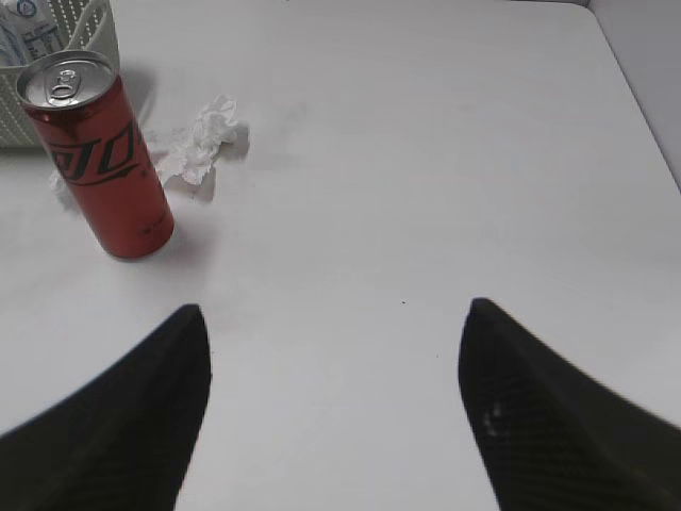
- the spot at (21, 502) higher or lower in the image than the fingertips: lower
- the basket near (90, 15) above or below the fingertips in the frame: above
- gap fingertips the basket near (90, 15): 44.8cm
